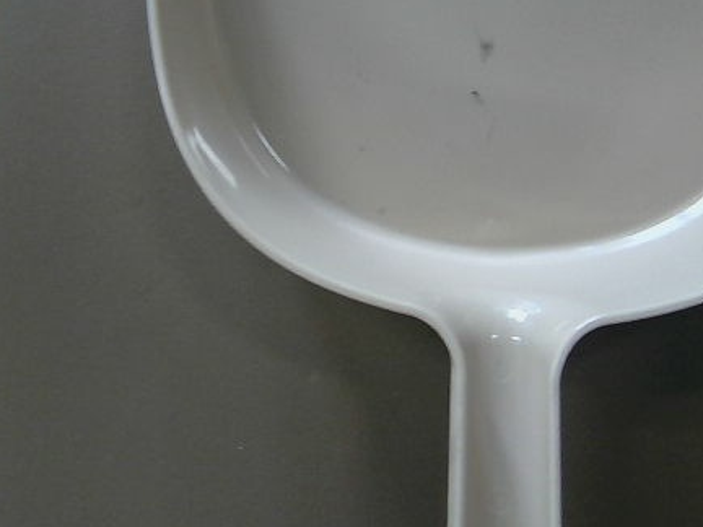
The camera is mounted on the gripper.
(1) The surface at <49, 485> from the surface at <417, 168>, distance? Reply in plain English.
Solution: Straight-line distance, the surface at <49, 485> to the surface at <417, 168>: 18.7 centimetres.
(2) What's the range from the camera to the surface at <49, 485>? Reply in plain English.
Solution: In this image, the depth of the surface at <49, 485> is roughly 29.9 centimetres.
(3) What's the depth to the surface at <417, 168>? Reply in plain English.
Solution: The estimated depth of the surface at <417, 168> from the camera is 27.0 centimetres.
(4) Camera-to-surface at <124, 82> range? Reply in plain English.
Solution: Relative to the camera, the surface at <124, 82> sits at a depth of 28.0 centimetres.
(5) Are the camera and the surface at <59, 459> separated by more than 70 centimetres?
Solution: no
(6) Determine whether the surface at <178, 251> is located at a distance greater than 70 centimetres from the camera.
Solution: no
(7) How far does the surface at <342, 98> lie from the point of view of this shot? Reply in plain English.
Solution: From the lens, the surface at <342, 98> is about 27.0 centimetres away.
